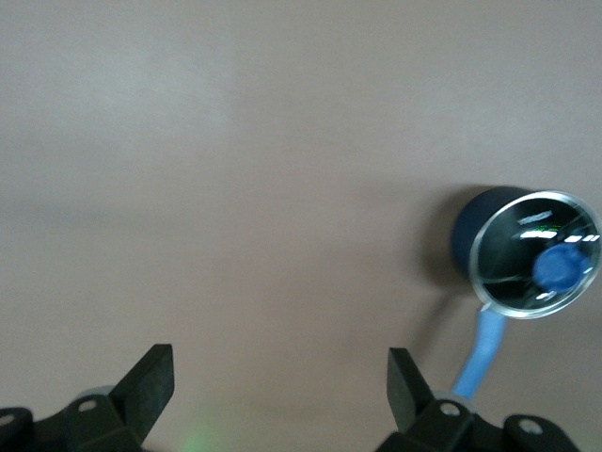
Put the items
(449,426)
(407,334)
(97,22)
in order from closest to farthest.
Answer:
(449,426), (97,22), (407,334)

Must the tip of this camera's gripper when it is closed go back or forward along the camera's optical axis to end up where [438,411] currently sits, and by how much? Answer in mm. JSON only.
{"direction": "back", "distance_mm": 61}

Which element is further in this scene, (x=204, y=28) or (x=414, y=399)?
(x=204, y=28)

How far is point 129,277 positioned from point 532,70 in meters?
0.66

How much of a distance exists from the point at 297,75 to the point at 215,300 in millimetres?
353

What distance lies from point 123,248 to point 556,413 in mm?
779

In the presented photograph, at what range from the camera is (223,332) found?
58.3 cm

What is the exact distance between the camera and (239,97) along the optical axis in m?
0.50

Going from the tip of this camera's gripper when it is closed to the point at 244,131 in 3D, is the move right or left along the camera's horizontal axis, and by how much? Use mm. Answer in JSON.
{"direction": "left", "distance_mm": 73}

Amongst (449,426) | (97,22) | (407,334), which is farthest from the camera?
(407,334)

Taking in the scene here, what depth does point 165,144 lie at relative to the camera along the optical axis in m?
0.51

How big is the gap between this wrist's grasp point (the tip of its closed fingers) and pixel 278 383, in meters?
0.48

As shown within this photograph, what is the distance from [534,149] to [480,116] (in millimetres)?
97

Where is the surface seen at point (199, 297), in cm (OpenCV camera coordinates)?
(-16.2, 10.4, 56.8)

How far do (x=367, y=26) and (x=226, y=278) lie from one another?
1.336 ft

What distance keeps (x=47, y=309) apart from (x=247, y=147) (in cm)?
40.7

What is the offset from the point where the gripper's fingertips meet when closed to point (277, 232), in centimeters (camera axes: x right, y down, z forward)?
(-3.0, -5.9, 38.1)

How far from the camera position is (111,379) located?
0.60m

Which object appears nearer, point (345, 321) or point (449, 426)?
point (449, 426)

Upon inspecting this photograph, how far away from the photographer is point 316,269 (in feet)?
1.84

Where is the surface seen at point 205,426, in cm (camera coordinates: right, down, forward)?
(-17.0, 33.8, 62.4)

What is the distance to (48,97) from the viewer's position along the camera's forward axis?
1.616 ft

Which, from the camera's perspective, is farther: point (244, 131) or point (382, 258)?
point (382, 258)

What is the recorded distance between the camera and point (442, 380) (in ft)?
2.01

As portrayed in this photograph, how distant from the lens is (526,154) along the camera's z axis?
0.53m

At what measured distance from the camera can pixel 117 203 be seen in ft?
1.74

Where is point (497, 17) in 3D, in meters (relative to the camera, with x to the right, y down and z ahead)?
(0.257, -0.283, 0.480)
